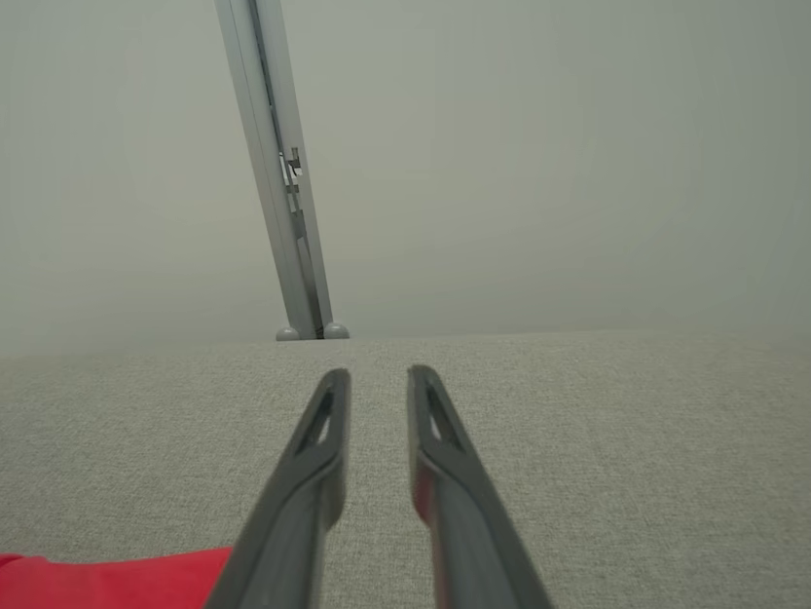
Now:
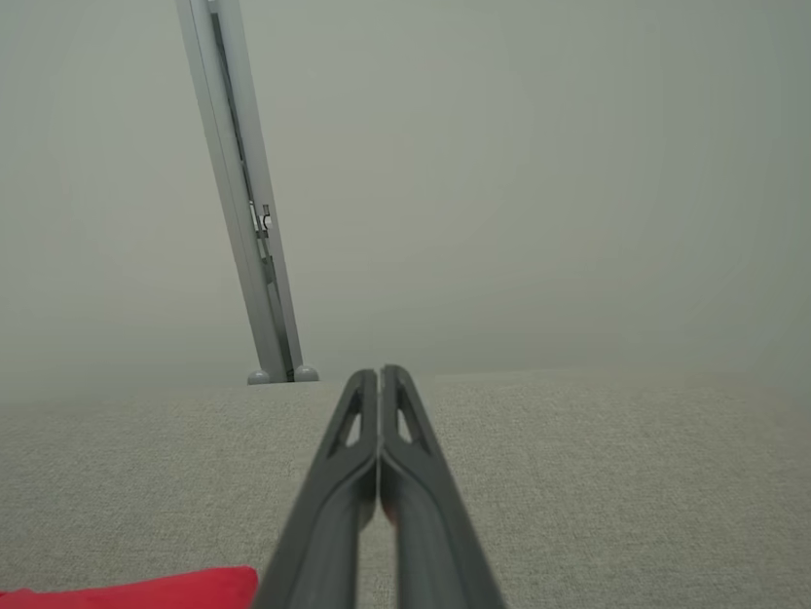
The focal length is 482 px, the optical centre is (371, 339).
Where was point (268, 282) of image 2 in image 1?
[298, 237]
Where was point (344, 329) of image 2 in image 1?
[376, 287]
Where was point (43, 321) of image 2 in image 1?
[70, 273]
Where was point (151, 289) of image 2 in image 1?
[177, 242]
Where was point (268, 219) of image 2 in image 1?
[298, 172]
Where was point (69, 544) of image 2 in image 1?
[83, 507]
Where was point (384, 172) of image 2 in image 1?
[424, 113]
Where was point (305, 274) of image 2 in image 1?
[336, 226]
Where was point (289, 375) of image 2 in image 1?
[319, 332]
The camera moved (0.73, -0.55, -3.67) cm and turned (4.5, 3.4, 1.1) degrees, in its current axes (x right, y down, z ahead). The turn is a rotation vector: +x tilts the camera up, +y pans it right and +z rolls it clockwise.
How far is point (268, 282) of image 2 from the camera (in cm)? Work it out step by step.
Match in image 1: (298, 237)
Lens distortion: small
Without the rotation = (298, 237) rotated by (-4.5, -3.4, -1.1) degrees = (268, 277)
Shift in y = 277 − 282 = -5 px, too small to triangulate
Depth by eye ≈ 73.1 cm
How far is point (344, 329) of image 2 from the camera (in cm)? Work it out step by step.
Match in image 1: (376, 287)
Lens distortion: small
Without the rotation = (376, 287) rotated by (-4.5, -3.4, -1.1) degrees = (347, 325)
Shift in y = 325 − 329 = -4 px, too small to triangulate
Depth by eye ≈ 74.2 cm
